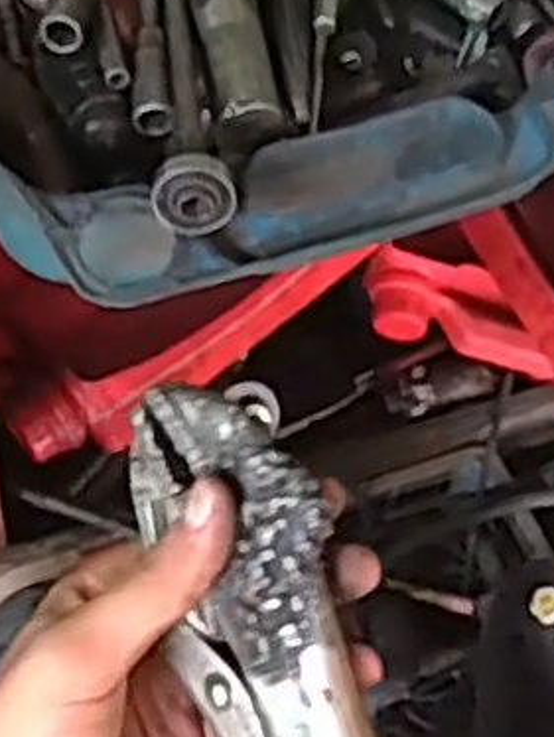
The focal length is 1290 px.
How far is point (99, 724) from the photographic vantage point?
349 mm

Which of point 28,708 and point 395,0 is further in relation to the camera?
point 395,0

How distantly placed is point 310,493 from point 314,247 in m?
0.189

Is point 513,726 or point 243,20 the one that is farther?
point 513,726

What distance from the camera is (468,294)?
3.426 ft

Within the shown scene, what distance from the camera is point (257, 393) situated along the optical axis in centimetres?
100.6

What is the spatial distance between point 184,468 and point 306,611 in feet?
0.173

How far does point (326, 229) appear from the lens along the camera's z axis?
1.682 feet

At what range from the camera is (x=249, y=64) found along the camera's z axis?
1.766ft

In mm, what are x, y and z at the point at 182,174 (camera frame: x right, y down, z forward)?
(-35, -72, 475)

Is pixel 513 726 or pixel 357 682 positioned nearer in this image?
pixel 357 682

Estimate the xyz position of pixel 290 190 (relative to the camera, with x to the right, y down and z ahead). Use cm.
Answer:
(0.6, -7.5, 53.5)

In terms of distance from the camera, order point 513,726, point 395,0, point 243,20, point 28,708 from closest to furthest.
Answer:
point 28,708 < point 243,20 < point 395,0 < point 513,726

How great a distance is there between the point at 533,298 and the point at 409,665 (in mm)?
288

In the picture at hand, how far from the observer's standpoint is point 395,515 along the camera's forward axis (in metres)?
1.047

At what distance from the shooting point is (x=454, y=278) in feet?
3.432

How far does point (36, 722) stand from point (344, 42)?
1.217 feet

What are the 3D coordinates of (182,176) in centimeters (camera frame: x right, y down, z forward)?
(-3.5, -7.2, 47.6)

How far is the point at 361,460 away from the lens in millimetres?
1073

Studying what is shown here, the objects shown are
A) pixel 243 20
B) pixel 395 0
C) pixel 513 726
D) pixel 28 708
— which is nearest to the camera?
pixel 28 708

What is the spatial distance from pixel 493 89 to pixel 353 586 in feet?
1.084

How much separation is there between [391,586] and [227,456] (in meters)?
0.658

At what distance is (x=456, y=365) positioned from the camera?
1065 millimetres
